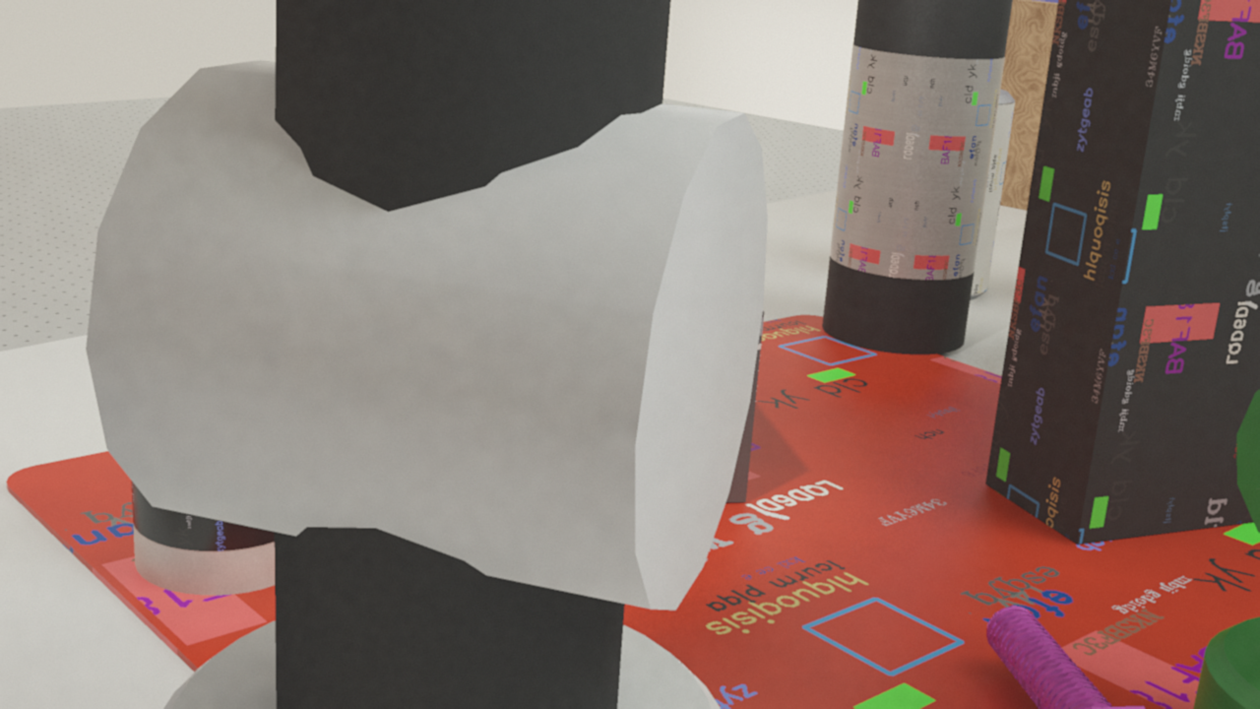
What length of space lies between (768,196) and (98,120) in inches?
88.57

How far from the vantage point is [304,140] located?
265mm

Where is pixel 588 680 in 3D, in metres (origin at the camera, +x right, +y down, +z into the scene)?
(-0.009, 0.068, 0.304)

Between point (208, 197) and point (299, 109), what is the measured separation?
0.023 meters

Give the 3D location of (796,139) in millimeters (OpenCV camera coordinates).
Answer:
(622, -802, 5395)

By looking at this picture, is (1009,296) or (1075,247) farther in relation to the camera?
(1009,296)

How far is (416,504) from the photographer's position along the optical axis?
0.263 meters

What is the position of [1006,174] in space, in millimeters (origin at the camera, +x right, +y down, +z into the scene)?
(299, -143, 1150)

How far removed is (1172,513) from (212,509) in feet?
1.249

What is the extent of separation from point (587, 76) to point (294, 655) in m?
0.134

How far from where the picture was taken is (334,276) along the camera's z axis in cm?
25.6

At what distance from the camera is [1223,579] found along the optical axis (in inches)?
20.01

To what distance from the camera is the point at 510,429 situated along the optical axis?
24.9 centimetres

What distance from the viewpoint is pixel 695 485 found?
29.2 cm

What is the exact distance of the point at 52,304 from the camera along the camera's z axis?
2804 mm

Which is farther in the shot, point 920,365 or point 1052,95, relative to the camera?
point 920,365

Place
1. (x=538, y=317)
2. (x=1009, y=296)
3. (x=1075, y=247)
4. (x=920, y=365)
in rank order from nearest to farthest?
1. (x=538, y=317)
2. (x=1075, y=247)
3. (x=920, y=365)
4. (x=1009, y=296)

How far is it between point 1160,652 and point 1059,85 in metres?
0.203

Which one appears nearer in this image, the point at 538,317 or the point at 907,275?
the point at 538,317

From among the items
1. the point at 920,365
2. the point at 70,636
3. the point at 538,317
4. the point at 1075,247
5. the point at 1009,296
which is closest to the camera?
the point at 538,317

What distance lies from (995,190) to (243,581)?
543 millimetres

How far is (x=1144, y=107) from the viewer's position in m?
0.483

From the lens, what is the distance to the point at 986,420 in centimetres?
65.2
